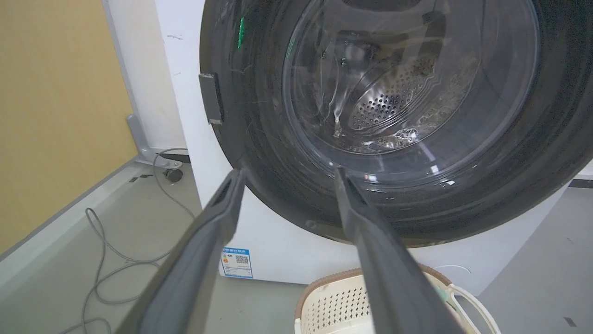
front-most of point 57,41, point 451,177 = Point 451,177.
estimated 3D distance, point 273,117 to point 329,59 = 0.112 m.
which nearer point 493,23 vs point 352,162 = Point 493,23.
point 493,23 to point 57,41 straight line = 0.989 m.
